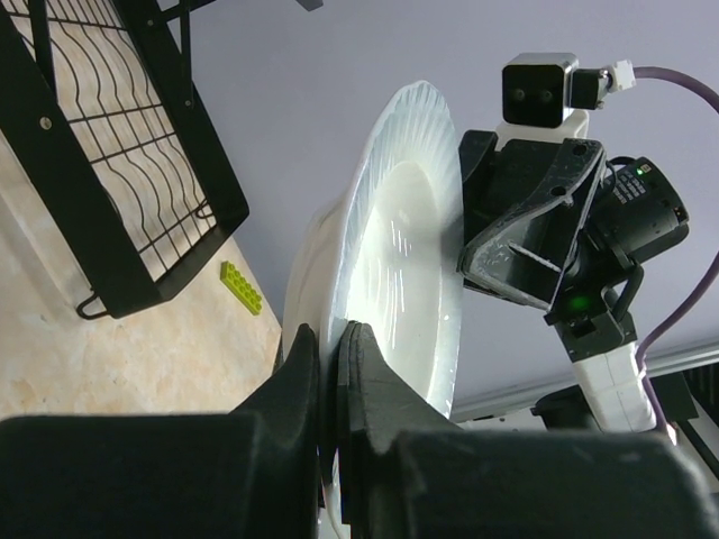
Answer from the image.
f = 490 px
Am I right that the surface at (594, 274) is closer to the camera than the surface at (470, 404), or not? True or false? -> true
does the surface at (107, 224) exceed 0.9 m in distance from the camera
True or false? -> false
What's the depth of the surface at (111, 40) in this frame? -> 0.526 m
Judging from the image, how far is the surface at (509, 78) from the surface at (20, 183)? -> 0.370 m
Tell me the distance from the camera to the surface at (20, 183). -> 0.364 m
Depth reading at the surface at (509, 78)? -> 0.322 m
